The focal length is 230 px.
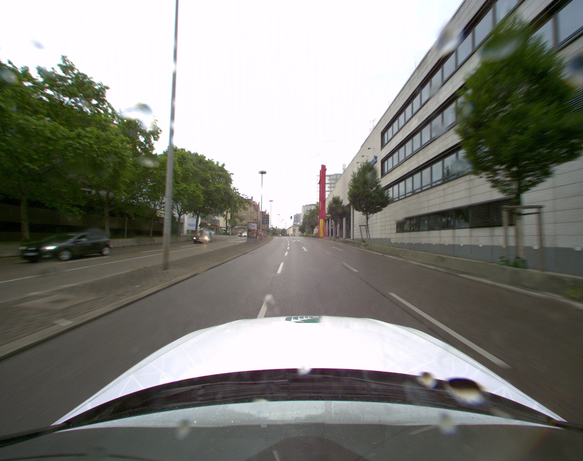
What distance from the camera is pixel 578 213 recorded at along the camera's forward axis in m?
8.27

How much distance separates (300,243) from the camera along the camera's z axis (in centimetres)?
3026

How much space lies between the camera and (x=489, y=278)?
257 inches

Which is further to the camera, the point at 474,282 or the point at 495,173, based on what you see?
the point at 495,173

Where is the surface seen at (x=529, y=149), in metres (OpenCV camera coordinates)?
(6.40, -2.14, 5.85)

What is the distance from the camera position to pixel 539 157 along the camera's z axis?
5.93 metres

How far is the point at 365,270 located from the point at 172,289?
22.0 feet

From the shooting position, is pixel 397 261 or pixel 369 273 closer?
pixel 369 273

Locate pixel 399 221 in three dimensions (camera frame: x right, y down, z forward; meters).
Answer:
(11.66, -0.92, 24.12)

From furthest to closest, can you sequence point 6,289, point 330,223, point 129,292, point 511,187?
1. point 330,223
2. point 511,187
3. point 6,289
4. point 129,292

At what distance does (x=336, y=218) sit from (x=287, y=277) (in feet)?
99.7

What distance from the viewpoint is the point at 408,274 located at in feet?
25.2

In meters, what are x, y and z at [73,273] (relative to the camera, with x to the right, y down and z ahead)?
(-7.81, 1.51, 8.56)

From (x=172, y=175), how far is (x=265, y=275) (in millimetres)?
5232

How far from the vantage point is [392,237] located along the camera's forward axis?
993 inches

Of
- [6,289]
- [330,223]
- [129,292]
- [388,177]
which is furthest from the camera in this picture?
[330,223]

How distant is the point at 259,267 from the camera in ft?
32.9

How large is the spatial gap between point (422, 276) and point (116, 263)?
13.0 metres

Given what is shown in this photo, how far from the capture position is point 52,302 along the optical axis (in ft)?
15.4

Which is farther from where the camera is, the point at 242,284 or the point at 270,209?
the point at 270,209

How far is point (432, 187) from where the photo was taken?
17692mm

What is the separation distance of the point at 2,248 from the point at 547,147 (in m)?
26.6

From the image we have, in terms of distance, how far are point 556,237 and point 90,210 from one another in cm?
5015
